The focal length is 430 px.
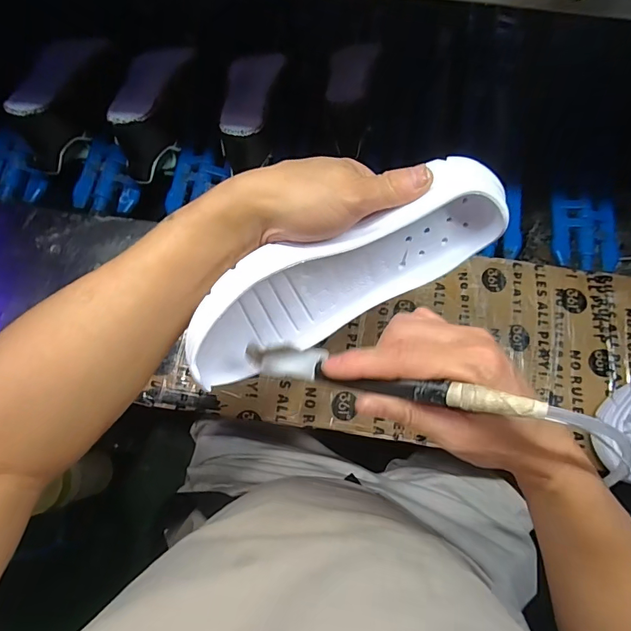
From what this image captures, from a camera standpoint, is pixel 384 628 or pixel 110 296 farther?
pixel 110 296

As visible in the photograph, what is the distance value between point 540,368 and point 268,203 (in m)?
0.431

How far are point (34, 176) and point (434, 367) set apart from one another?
685mm

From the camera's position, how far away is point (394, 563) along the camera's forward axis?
11.11 inches

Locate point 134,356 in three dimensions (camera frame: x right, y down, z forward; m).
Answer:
(-0.120, 0.027, 0.287)

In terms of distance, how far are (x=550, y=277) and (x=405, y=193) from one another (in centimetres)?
37.4

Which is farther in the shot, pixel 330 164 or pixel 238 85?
pixel 238 85

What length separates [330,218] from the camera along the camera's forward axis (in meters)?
0.276

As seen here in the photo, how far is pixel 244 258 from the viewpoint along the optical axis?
0.292 meters

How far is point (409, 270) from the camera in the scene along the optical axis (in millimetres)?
349

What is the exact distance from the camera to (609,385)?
532mm

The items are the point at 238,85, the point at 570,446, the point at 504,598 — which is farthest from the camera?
the point at 238,85

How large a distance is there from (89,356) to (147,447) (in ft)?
3.282

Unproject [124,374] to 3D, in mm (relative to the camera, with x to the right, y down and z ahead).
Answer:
(-128, 39, 289)

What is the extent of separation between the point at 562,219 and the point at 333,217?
0.519 m

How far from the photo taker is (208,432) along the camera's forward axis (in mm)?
622

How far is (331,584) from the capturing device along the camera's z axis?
251 mm

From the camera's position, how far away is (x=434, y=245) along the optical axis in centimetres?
34.6

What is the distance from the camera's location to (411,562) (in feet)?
0.953

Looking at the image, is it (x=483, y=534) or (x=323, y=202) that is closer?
(x=323, y=202)

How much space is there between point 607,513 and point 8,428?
0.366 m

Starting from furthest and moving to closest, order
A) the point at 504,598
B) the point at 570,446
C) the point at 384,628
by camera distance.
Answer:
1. the point at 504,598
2. the point at 570,446
3. the point at 384,628

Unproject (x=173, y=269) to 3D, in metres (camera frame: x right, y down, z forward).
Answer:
(-0.091, -0.030, 0.276)
